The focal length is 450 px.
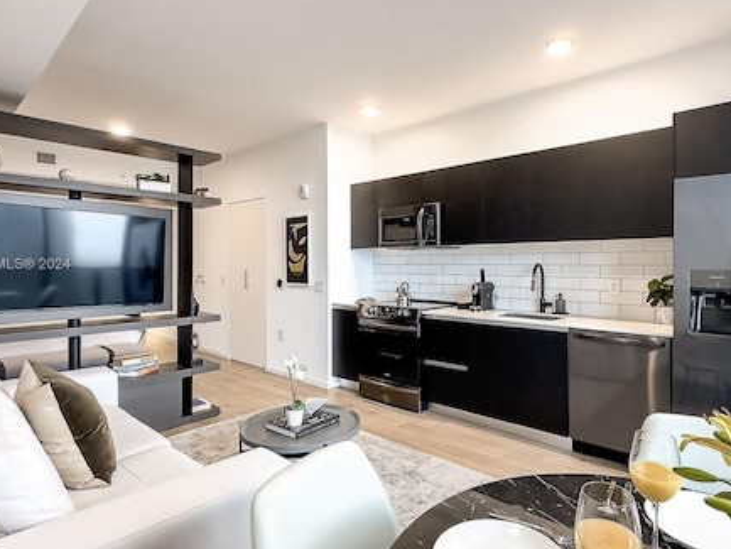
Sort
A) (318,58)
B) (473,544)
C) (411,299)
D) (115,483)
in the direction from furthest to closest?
1. (411,299)
2. (318,58)
3. (115,483)
4. (473,544)

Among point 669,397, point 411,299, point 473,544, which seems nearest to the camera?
point 473,544

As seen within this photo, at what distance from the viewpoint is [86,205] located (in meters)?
3.19

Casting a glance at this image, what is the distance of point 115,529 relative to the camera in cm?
110

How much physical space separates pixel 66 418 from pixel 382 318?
2.61 metres

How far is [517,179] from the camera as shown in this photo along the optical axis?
3.40 meters

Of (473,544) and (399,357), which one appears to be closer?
(473,544)

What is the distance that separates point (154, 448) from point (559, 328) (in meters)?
2.51

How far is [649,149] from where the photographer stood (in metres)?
2.73

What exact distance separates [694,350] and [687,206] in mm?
790

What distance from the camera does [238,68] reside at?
329cm

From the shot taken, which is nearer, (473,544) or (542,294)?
(473,544)

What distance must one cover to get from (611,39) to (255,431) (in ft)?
10.3

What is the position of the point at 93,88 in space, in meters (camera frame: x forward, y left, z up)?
(3.74, 2.18, 1.51)

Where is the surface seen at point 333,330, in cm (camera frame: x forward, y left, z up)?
(462, 30, -57)

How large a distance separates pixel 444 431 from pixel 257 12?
3.09 metres

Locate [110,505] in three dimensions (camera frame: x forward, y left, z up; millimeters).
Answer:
(1190, 637, -583)

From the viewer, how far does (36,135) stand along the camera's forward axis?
3.16 metres

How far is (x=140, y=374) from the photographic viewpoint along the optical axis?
344 cm

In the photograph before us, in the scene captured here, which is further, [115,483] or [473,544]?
[115,483]

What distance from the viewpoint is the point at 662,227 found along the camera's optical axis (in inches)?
106

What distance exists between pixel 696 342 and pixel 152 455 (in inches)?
111

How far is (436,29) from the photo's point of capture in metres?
2.66
